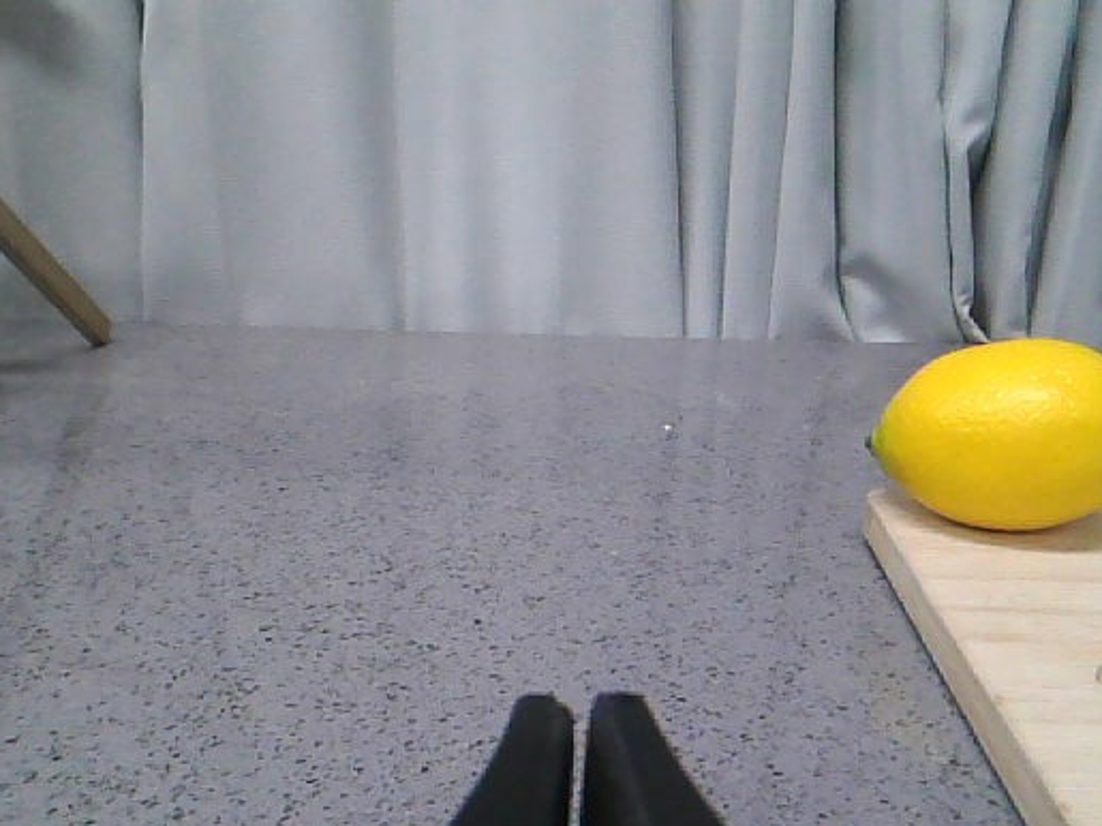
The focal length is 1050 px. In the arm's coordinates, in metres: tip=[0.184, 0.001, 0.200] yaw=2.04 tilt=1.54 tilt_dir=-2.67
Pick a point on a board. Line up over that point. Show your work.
Board: pixel (1096, 643)
Going straight down, the gripper lands: below the image
Offset right in the image ≈ 0.152 m
Offset up in the image ≈ 0.166 m
Image right, in the arm's axes = (cos(yaw), sin(yaw)) = (cos(2.04), sin(2.04)) = (-0.452, 0.892)
Image up, in the arm's axes = (-sin(yaw), cos(yaw)) = (-0.892, -0.452)
Move = offset right * image right + offset up * image up = 0.152 * (-0.452, 0.892) + 0.166 * (-0.892, -0.452) = (-0.217, 0.061) m
Goal = tip + move = (0.184, 0.001) + (-0.217, 0.061) = (-0.033, 0.062) m
Distance to move = sqrt((-0.217)^2 + 0.061^2) = 0.225 m
Lined up to begin with (within 0.02 m)? 0.225 >= 0.02, so no
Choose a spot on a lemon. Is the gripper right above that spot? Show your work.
Lemon: pixel (1019, 433)
Going straight down, the gripper lands: below the image
Offset right in the image ≈ 0.145 m
Offset up in the image ≈ 0.226 m
Image right, in the arm's axes = (cos(yaw), sin(yaw)) = (cos(2.04), sin(2.04)) = (-0.452, 0.892)
Image up, in the arm's axes = (-sin(yaw), cos(yaw)) = (-0.892, -0.452)
Move = offset right * image right + offset up * image up = 0.145 * (-0.452, 0.892) + 0.226 * (-0.892, -0.452) = (-0.267, 0.027) m
Goal = tip + move = (0.184, 0.001) + (-0.267, 0.027) = (-0.083, 0.028) m
Distance to move = sqrt((-0.267)^2 + 0.027^2) = 0.268 m
Lined up (within 0.02 m)? 0.268 >= 0.02, so no
